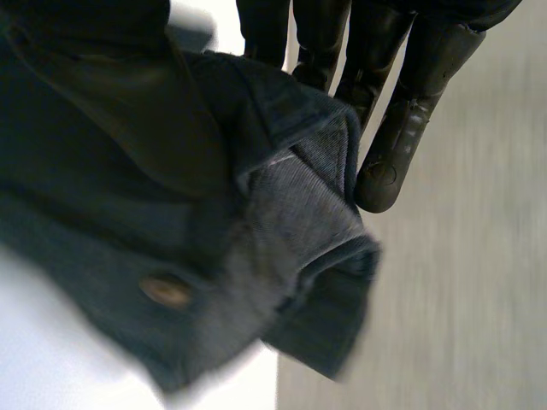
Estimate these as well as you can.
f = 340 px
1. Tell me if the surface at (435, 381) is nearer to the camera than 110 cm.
Yes.
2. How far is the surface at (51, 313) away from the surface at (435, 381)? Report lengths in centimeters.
The segment joining the surface at (51, 313) and the surface at (435, 381) has a length of 55.7 cm.
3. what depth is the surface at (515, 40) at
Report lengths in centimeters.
In camera coordinates, the surface at (515, 40) has a depth of 53.6 cm.
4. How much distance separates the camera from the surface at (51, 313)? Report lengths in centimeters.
Relative to the camera, the surface at (51, 313) sits at a depth of 23.9 cm.
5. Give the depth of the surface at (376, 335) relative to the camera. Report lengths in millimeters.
Relative to the camera, the surface at (376, 335) sits at a depth of 580 mm.
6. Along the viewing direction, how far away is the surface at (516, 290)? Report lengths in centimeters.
The z-distance from the camera to the surface at (516, 290) is 50.5 cm.
